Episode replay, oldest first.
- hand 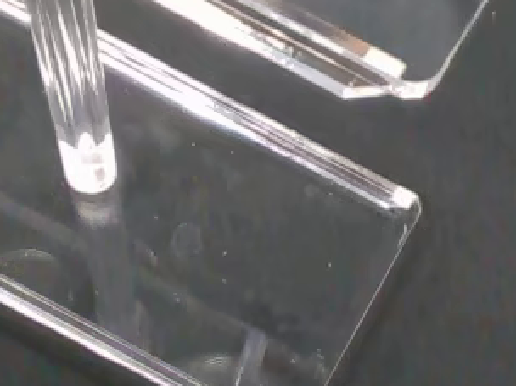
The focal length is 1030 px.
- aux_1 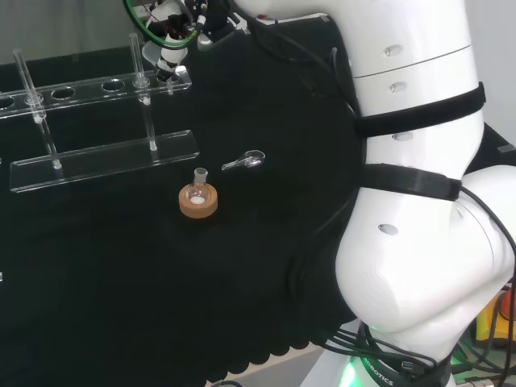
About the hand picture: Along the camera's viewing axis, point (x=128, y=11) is 38.1 cm out.
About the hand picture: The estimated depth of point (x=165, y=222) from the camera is 34.4 cm.
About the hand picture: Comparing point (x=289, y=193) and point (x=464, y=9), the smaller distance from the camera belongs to point (x=464, y=9).
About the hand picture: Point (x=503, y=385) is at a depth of 32.7 cm.
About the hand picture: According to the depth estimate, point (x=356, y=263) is 34.2 cm from the camera.
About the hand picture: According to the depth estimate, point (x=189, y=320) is 32.9 cm from the camera.
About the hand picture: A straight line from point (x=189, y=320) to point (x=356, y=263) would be 5.9 cm long.
